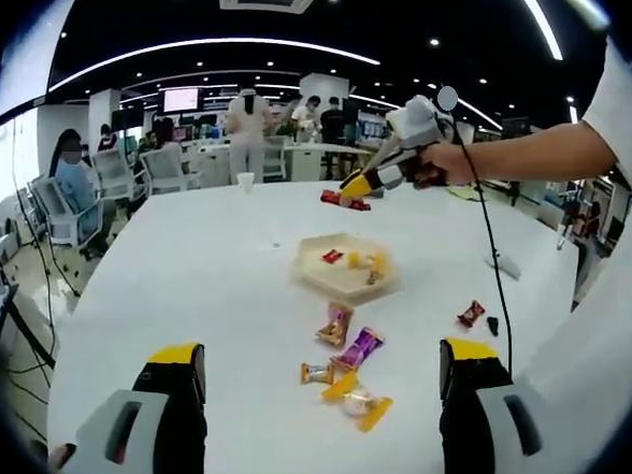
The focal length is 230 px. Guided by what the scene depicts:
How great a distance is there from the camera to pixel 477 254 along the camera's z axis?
0.472m

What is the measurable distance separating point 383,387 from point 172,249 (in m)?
0.420

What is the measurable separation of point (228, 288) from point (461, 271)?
45.1 cm

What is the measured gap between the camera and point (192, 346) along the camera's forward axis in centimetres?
9.1

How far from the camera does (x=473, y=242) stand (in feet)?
1.707

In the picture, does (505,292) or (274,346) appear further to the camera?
(505,292)

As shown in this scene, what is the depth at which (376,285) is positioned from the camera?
35.1 centimetres

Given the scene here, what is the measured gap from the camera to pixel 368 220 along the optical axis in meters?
0.548

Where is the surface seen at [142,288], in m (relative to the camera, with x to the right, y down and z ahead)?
(-0.285, 0.084, 0.288)

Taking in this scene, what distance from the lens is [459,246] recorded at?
493mm

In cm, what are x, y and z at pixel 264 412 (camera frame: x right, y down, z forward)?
(-5.3, 18.1, 18.0)

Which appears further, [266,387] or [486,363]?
[266,387]

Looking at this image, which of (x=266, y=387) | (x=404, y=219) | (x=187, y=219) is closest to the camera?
(x=266, y=387)

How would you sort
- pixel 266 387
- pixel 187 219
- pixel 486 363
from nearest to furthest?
pixel 486 363 → pixel 266 387 → pixel 187 219

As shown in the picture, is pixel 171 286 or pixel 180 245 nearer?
pixel 171 286

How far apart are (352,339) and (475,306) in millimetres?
236

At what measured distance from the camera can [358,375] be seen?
8.95 inches

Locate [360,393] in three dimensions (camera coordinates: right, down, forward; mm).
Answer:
(49, 174, 207)

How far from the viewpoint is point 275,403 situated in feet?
0.625

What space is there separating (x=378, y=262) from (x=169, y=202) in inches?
22.30

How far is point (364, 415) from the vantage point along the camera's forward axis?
0.602 feet

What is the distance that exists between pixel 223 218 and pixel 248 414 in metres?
0.417

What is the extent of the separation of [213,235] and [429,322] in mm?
426
